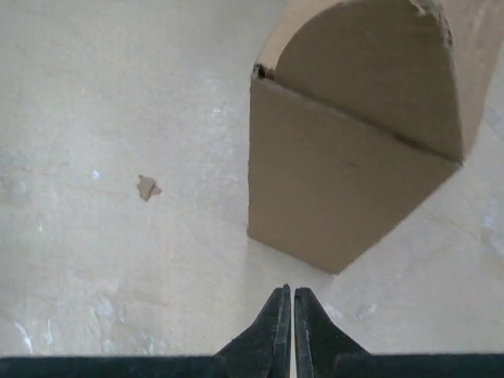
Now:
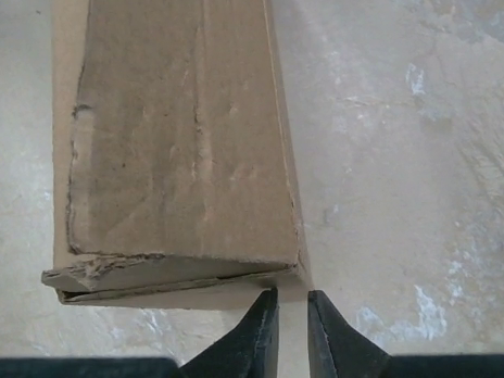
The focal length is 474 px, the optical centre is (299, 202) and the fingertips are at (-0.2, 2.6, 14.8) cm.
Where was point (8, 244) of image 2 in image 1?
[34, 207]
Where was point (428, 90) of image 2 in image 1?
[497, 229]
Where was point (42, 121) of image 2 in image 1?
[123, 98]
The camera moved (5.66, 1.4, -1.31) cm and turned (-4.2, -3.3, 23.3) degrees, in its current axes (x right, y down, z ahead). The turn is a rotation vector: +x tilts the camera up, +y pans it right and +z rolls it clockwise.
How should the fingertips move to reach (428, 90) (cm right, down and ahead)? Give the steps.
In image 1: (497, 229)
Lens distortion: small
Corrected for the turn = (497, 229) rotated by (4.2, 3.3, -23.3) degrees = (517, 107)
Shift in x = 517 - 428 = 89 px
Pixels from centre = 517 - 299 = 218 px
Depth = (focal length * move right - pixels from centre * move ahead) / shift = (474 * 5.66 - 218 * (-1.31)) / 89 = (2682.84 - (-285.58)) / 89 = 2968.42 / 89 = 33.4 cm
Right of the camera = (x - centre x) * depth / focal length = (428 - 299) * 33.4 / 474 = 9.1 cm
Down from the camera = (y - centre y) * depth / focal length = (90 - 202) * 33.4 / 474 = -7.9 cm
From the fingertips = (right, down, depth) - fingertips = (9.1, -7.9, 33.4) - (-0.2, 2.6, 14.8) = (9.3, -10.5, 18.6) cm
Between the fingers? no
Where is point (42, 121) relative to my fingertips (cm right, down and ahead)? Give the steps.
In image 1: (123, 98)
Lens distortion: small
Corrected for the turn = (123, 98) rotated by (4.2, 3.3, -23.3) degrees = (117, 137)
Shift in x = 117 - 42 = 75 px
Pixels from centre = 117 - 299 = -182 px
Depth = (focal length * move right - pixels from centre * move ahead) / shift = (474 * 5.66 - (-182) * (-1.31)) / 75 = (2682.84 - 238.42) / 75 = 2444.42 / 75 = 32.6 cm
Right of the camera ≈ -17.9 cm
Down from the camera ≈ -5.6 cm
From the fingertips = (right, down, depth) - fingertips = (-17.9, -5.6, 32.6) - (-0.2, 2.6, 14.8) = (-17.7, -8.2, 17.8) cm
Between the fingers? no
